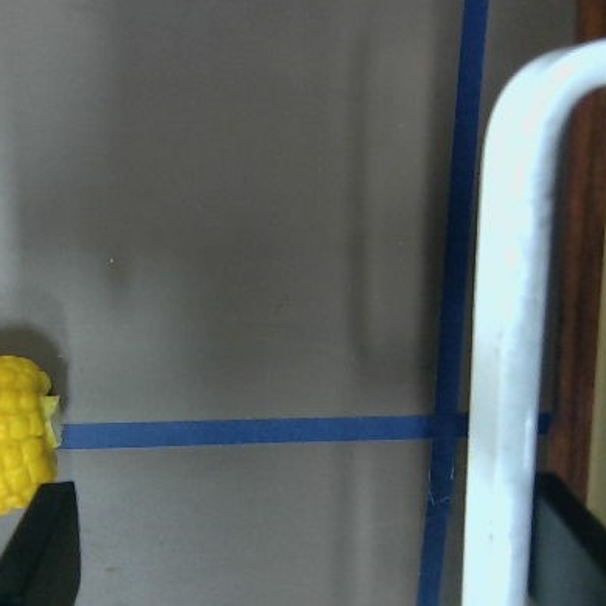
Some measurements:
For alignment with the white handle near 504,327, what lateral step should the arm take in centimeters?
right by 3.8

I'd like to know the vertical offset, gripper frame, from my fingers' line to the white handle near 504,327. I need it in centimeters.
up by 4.3

